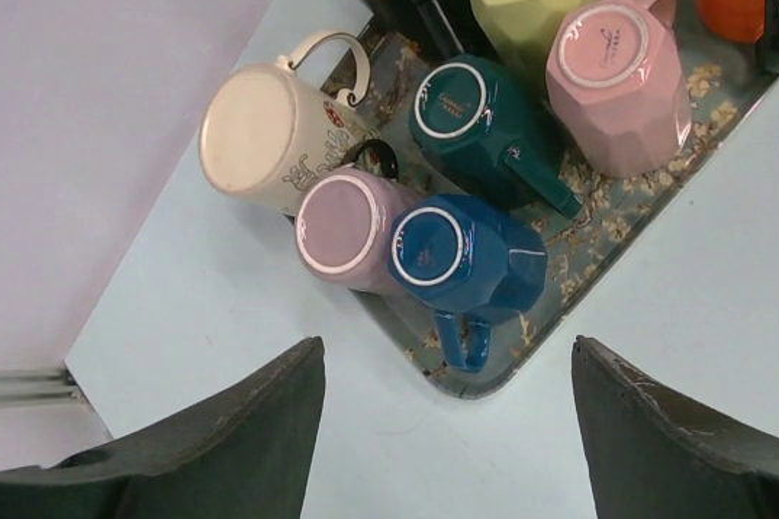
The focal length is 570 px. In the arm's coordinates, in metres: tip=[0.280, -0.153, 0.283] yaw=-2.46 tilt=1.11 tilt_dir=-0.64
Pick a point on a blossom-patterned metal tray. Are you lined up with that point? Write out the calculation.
Blossom-patterned metal tray: pixel (726, 83)
Spot straight below the gripper: (624, 364)
Offset right in the picture: about 0.079 m
Offset up in the picture: about 0.186 m
Picture right, in the arm's axes = (cos(yaw), sin(yaw)) = (cos(-2.46), sin(-2.46)) = (-0.777, -0.630)
Picture up, in the arm's axes = (-sin(yaw), cos(yaw)) = (0.630, -0.777)
Move = offset right * picture right + offset up * picture up = 0.079 * (-0.777, -0.630) + 0.186 * (0.630, -0.777) = (0.056, -0.194) m
Target = tip + move = (0.280, -0.153) + (0.056, -0.194) = (0.336, -0.347) m
Distance to move = sqrt(0.056^2 + (-0.194)^2) = 0.202 m
Lined up (within 0.02 m)? 0.202 >= 0.02, so no
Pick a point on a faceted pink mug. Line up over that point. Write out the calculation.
Faceted pink mug: pixel (615, 79)
Spot straight below the gripper: (624, 364)
Offset right in the picture: about 0.024 m
Offset up in the picture: about 0.147 m
Picture right, in the arm's axes = (cos(yaw), sin(yaw)) = (cos(-2.46), sin(-2.46)) = (-0.777, -0.630)
Picture up, in the arm's axes = (-sin(yaw), cos(yaw)) = (0.630, -0.777)
Move = offset right * picture right + offset up * picture up = 0.024 * (-0.777, -0.630) + 0.147 * (0.630, -0.777) = (0.074, -0.129) m
Target = tip + move = (0.280, -0.153) + (0.074, -0.129) = (0.354, -0.282) m
Distance to move = sqrt(0.074^2 + (-0.129)^2) = 0.149 m
Lined up to begin with (within 0.02 m)? 0.149 >= 0.02, so no
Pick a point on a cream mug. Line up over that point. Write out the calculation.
Cream mug: pixel (273, 134)
Spot straight below the gripper: (624, 364)
Offset right in the picture: about -0.213 m
Offset up in the picture: about 0.163 m
Picture right, in the arm's axes = (cos(yaw), sin(yaw)) = (cos(-2.46), sin(-2.46)) = (-0.777, -0.630)
Picture up, in the arm's axes = (-sin(yaw), cos(yaw)) = (0.630, -0.777)
Move = offset right * picture right + offset up * picture up = -0.213 * (-0.777, -0.630) + 0.163 * (0.630, -0.777) = (0.268, 0.008) m
Target = tip + move = (0.280, -0.153) + (0.268, 0.008) = (0.548, -0.145) m
Distance to move = sqrt(0.268^2 + 0.008^2) = 0.268 m
Lined up to begin with (within 0.02 m)? 0.268 >= 0.02, so no
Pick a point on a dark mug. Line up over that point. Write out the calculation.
Dark mug: pixel (480, 129)
Spot straight below the gripper: (624, 364)
Offset right in the picture: about -0.055 m
Offset up in the picture: about 0.134 m
Picture right, in the arm's axes = (cos(yaw), sin(yaw)) = (cos(-2.46), sin(-2.46)) = (-0.777, -0.630)
Picture up, in the arm's axes = (-sin(yaw), cos(yaw)) = (0.630, -0.777)
Move = offset right * picture right + offset up * picture up = -0.055 * (-0.777, -0.630) + 0.134 * (0.630, -0.777) = (0.127, -0.069) m
Target = tip + move = (0.280, -0.153) + (0.127, -0.069) = (0.407, -0.222) m
Distance to move = sqrt(0.127^2 + (-0.069)^2) = 0.145 m
Lined up to begin with (within 0.02 m)? 0.145 >= 0.02, so no
